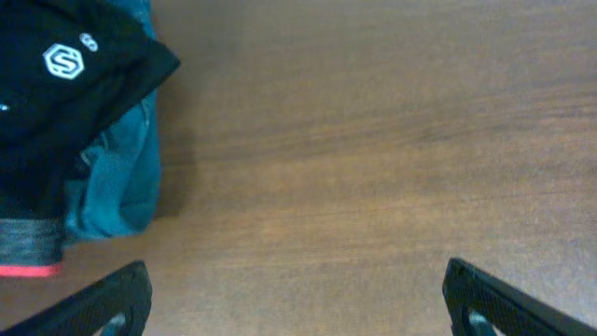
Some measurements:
The range from the camera to the spot at pixel 74,82 is 23 centimetres.
The range from the camera to the spot at pixel 351,25 is 36 centimetres.
The range from the camera to the spot at pixel 118,139 is 29 centimetres.
The range from the camera to the spot at pixel 21,20 is 20 centimetres.
The range from the camera to the spot at pixel 120,129 is 30 centimetres.
The range from the camera to the spot at pixel 293,288 is 25 centimetres.
